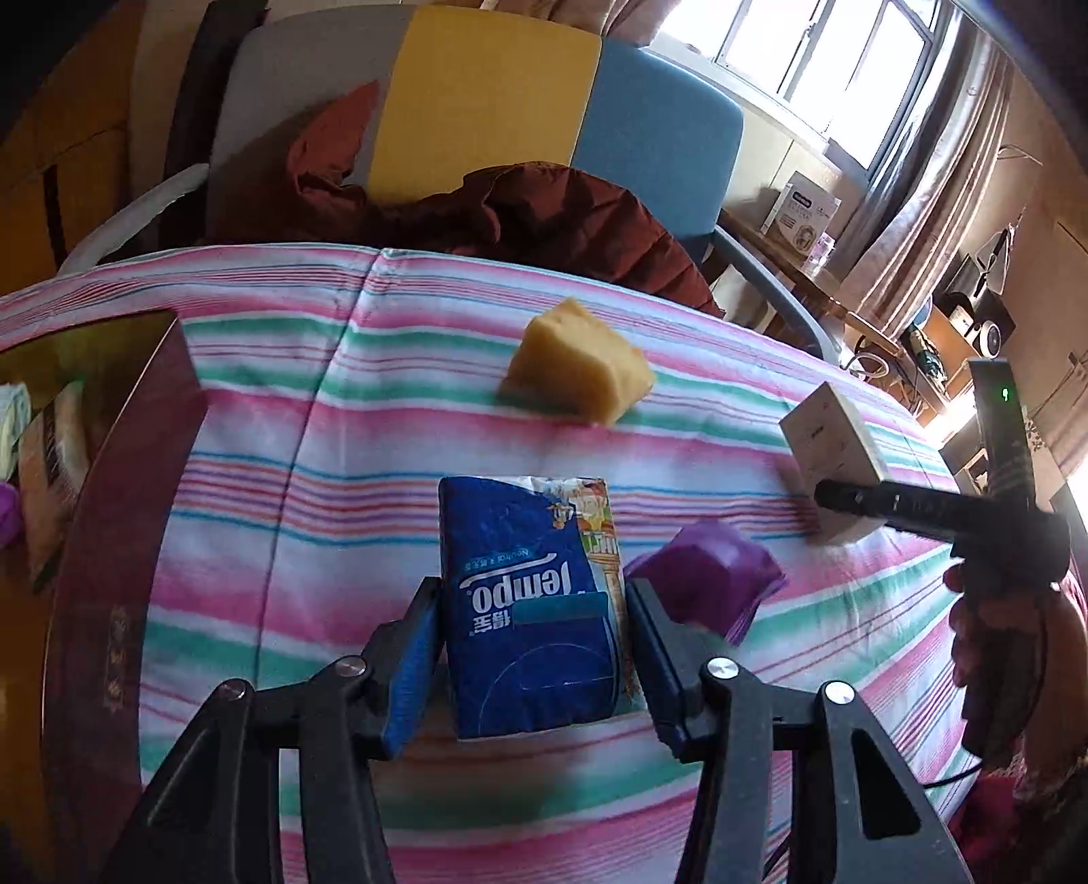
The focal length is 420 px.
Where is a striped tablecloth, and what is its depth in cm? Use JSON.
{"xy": [326, 476], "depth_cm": 15.6}
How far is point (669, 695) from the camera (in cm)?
7.0
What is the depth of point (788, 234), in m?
0.859
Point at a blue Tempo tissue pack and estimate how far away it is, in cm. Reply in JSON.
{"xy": [530, 599], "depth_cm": 9.8}
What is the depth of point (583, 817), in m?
0.101
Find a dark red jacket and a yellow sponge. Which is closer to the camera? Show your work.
Dark red jacket: pixel (544, 211), depth ≈ 42.2 cm
Yellow sponge: pixel (578, 360), depth ≈ 19.9 cm
Depths: 19.9 < 42.2
Closer: yellow sponge
